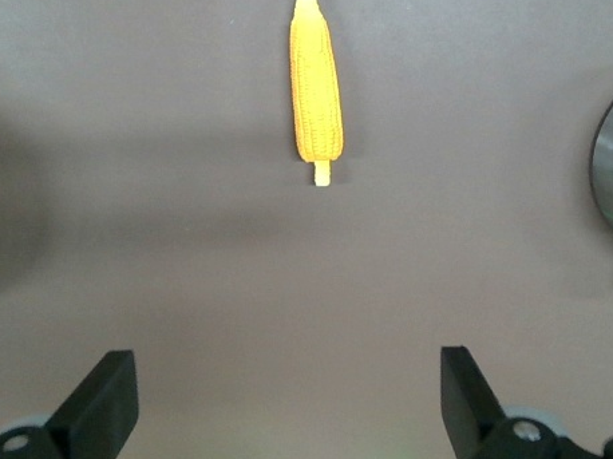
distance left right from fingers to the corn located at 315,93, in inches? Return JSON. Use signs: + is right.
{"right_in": 0.2}
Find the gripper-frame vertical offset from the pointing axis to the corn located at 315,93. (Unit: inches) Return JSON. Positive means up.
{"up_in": 3.6}
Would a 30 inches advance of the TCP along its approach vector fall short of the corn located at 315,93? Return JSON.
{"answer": false}
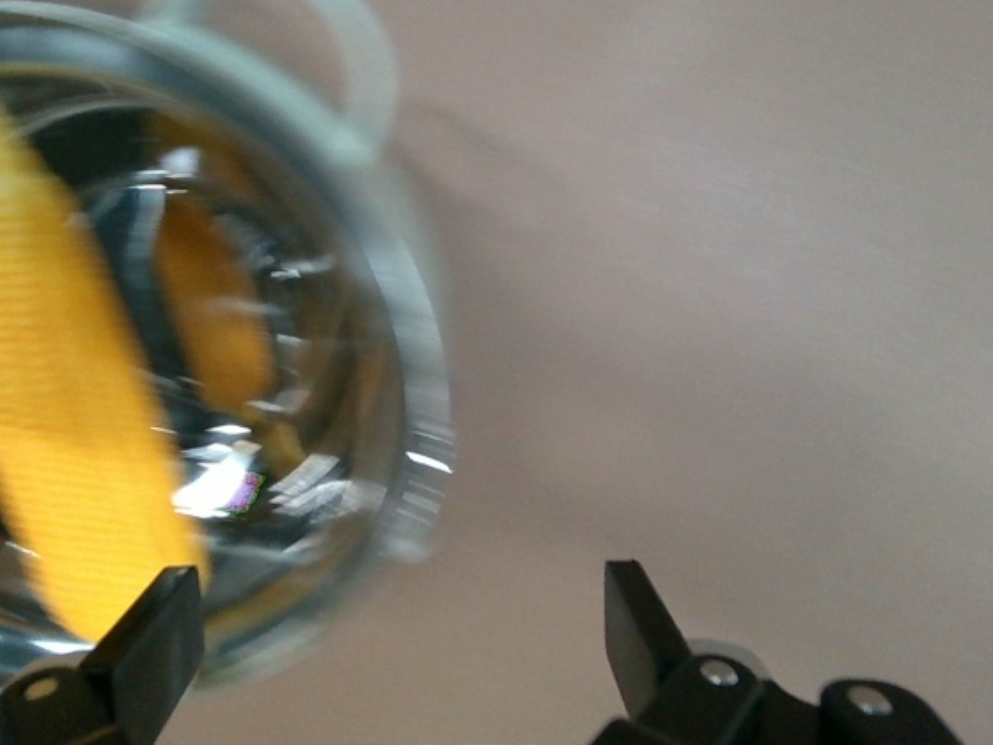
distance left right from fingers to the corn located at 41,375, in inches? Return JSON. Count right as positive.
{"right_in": -4.3}
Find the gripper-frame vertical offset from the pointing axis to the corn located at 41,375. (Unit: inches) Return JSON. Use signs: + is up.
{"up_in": 1.6}
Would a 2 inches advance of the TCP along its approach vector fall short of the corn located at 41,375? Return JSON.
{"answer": false}
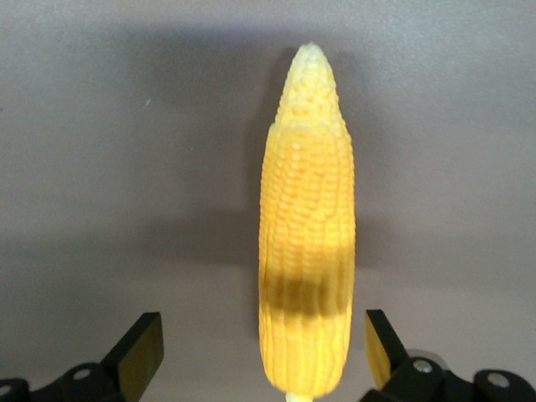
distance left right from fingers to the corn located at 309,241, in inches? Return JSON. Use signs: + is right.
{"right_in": 0.8}
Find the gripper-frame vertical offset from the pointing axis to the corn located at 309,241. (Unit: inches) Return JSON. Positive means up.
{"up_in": 1.5}
